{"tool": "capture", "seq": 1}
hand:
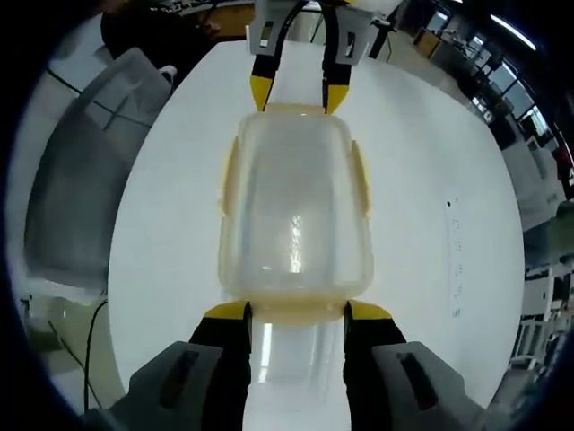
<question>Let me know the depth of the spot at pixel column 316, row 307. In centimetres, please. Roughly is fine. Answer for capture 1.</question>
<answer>11 cm</answer>
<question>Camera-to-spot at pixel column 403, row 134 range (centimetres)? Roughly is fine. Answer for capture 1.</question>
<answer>31 cm</answer>
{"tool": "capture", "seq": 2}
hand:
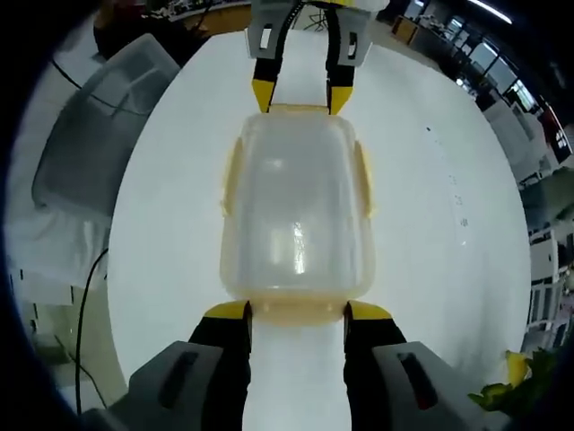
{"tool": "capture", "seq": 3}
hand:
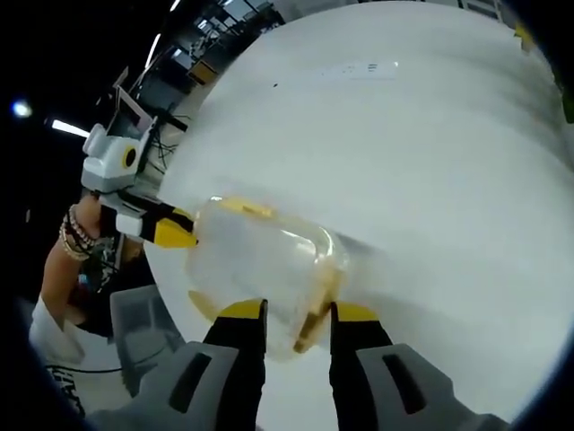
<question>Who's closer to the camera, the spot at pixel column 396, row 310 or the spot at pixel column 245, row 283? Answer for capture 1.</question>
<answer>the spot at pixel column 245, row 283</answer>
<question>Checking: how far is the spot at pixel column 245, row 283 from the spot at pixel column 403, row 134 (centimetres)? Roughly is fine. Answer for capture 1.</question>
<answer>37 cm</answer>
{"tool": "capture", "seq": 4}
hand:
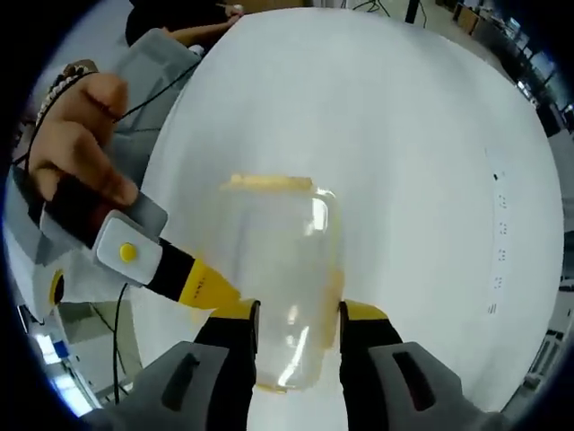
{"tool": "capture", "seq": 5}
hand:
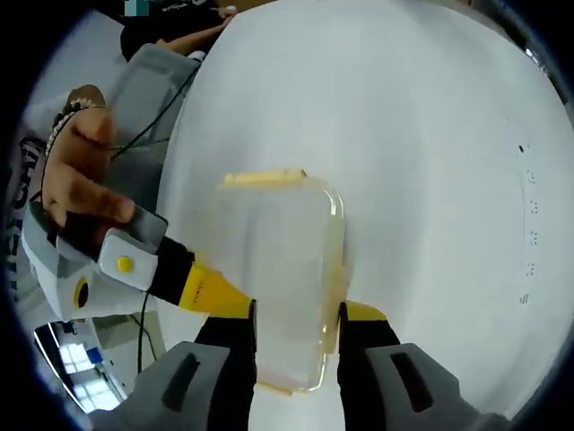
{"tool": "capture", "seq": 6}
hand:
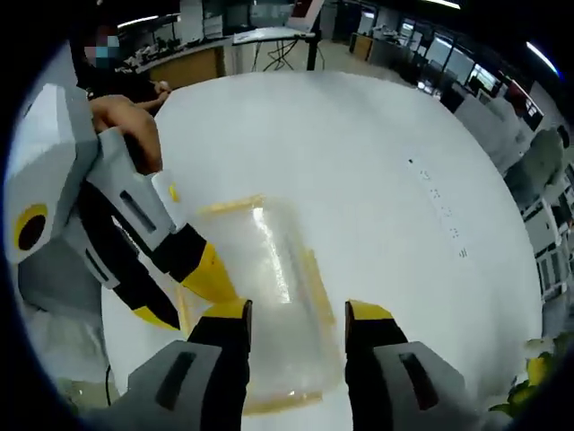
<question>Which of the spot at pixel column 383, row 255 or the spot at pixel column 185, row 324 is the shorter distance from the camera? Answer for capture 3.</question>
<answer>the spot at pixel column 383, row 255</answer>
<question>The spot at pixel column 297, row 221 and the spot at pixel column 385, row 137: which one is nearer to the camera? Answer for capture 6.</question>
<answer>the spot at pixel column 297, row 221</answer>
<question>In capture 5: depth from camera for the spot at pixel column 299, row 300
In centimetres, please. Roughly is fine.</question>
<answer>18 cm</answer>
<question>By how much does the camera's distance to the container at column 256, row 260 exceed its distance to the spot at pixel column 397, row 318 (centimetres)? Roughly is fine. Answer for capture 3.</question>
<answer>6 cm</answer>
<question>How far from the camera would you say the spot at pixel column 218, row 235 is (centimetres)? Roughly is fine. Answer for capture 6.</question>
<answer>22 cm</answer>
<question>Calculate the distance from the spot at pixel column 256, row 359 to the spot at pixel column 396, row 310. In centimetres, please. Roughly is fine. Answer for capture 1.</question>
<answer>20 cm</answer>
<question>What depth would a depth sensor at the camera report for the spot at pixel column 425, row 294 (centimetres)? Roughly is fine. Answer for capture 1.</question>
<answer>23 cm</answer>
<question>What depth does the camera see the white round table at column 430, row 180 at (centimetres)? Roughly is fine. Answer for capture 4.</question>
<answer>18 cm</answer>
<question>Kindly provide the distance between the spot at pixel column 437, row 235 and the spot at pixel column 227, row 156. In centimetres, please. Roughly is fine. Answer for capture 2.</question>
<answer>33 cm</answer>
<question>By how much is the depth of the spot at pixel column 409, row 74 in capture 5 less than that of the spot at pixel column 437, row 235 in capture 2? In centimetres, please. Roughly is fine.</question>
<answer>7 cm</answer>
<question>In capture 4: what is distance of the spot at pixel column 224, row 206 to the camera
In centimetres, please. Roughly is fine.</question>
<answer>21 cm</answer>
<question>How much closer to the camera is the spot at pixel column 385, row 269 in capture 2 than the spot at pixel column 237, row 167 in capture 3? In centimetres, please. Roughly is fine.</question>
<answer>10 cm</answer>
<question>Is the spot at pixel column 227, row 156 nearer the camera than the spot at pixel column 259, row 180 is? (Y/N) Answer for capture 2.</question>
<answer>N</answer>
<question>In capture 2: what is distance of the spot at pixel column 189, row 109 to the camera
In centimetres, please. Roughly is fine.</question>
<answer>26 cm</answer>
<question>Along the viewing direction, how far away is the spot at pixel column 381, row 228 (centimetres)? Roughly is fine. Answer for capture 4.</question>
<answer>18 cm</answer>
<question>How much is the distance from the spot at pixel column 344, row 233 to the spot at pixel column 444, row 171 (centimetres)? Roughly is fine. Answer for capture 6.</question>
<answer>32 cm</answer>
